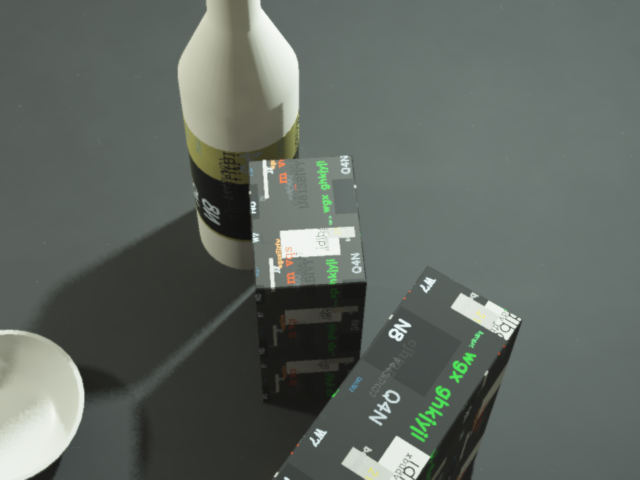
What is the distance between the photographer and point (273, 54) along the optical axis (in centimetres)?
71.5

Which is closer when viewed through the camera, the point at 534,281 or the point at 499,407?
the point at 499,407

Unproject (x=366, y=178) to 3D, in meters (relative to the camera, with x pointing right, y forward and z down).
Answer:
(0.037, 0.928, -0.048)

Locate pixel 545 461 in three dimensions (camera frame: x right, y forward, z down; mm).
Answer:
(154, 807, 151)

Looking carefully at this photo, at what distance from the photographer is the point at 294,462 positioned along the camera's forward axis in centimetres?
58.7

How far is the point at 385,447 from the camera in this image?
59.1cm

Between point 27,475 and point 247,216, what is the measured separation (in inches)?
8.88

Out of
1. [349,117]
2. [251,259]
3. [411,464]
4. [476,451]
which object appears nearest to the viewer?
[411,464]

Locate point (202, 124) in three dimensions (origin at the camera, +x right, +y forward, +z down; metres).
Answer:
(-0.074, 0.742, -0.073)

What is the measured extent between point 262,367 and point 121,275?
0.161m

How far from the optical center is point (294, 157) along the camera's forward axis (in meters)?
0.801

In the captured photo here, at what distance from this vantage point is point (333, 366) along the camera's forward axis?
78.5cm

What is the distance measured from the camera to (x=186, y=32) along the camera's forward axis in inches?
39.55

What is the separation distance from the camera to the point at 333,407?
602 millimetres

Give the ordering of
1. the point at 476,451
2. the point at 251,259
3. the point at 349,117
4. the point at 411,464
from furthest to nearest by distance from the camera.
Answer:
the point at 349,117 → the point at 251,259 → the point at 476,451 → the point at 411,464

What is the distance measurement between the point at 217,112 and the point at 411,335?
197mm

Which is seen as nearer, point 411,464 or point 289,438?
point 411,464

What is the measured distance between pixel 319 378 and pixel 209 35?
0.806 ft

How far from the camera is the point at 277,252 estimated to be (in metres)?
0.701

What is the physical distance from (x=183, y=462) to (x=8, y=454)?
11.9cm

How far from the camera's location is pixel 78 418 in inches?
30.86

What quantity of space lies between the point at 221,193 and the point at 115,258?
13.1 centimetres

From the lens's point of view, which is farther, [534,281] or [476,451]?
[534,281]
